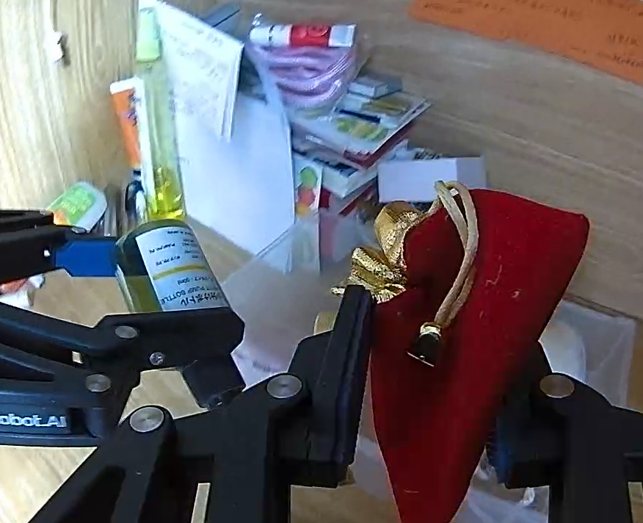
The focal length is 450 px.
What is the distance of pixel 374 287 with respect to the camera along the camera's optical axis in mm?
122

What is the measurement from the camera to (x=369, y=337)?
0.109m

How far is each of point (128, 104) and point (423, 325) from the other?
1.424 feet

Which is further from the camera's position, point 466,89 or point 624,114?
point 466,89

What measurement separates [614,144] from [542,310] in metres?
0.300

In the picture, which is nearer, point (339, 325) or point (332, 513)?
point (339, 325)

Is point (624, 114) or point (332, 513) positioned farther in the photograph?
point (624, 114)

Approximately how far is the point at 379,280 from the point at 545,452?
2.63 inches

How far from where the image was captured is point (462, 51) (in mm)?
338

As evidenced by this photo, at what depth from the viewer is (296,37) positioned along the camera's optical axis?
0.351 metres

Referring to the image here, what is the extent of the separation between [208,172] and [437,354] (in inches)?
14.53

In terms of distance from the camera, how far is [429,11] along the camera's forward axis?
33.5cm

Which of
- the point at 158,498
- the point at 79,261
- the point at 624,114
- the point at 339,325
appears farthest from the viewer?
the point at 624,114

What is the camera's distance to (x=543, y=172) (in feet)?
1.146

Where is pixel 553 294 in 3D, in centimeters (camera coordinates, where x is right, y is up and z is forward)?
(4.7, -0.8, 8.5)

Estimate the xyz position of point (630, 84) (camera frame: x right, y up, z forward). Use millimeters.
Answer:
(230, 130, 265)

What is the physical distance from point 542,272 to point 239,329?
0.116 metres

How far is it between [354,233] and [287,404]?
28.9cm

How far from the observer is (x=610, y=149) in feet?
0.990

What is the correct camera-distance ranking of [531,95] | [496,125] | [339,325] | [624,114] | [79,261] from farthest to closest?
[496,125] → [531,95] → [624,114] → [79,261] → [339,325]

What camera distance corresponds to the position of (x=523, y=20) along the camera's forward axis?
0.290m

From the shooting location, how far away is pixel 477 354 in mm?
87

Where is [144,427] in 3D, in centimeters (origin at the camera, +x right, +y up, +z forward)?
(-3.3, -3.1, 7.5)
